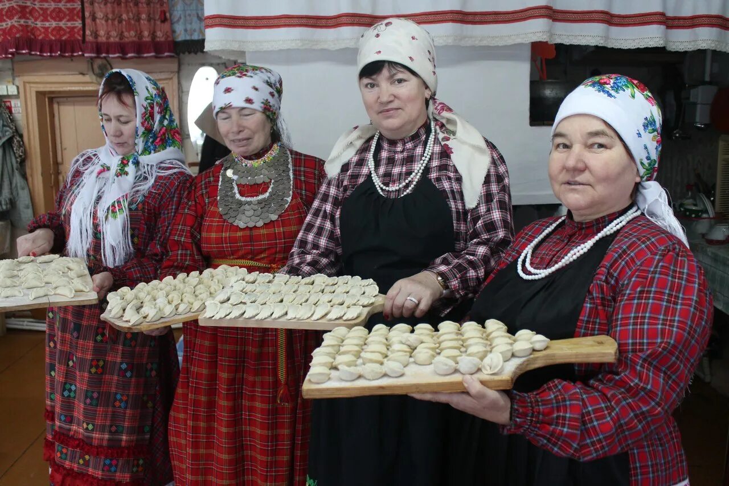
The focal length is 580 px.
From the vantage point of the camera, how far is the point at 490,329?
47.4 inches

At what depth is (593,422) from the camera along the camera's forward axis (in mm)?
1008

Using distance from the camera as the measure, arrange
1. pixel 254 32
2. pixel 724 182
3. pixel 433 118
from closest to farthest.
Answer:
pixel 433 118, pixel 254 32, pixel 724 182

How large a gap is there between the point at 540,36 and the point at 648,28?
0.54m

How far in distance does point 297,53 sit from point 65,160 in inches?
127

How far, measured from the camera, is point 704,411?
327 cm

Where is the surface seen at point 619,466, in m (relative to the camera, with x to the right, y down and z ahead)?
(0.49, 0.43, 1.12)

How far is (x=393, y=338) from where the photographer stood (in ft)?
4.05

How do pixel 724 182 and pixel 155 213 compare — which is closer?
pixel 155 213

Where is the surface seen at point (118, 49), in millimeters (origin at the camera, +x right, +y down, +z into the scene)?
(-1787, -1408, 4211)

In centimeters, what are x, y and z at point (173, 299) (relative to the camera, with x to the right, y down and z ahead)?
(-54, 16, 163)

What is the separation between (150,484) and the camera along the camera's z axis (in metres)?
2.23

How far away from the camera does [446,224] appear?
5.28 feet

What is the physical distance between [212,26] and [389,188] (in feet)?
4.96

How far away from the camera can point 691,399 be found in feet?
11.2

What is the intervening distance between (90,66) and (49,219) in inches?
115

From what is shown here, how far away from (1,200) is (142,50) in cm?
190

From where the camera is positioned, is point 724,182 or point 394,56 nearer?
point 394,56

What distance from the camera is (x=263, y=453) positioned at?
1.84 metres

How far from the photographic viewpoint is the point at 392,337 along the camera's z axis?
124cm

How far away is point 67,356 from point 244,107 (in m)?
1.15

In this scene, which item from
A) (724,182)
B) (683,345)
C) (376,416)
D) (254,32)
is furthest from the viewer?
(724,182)
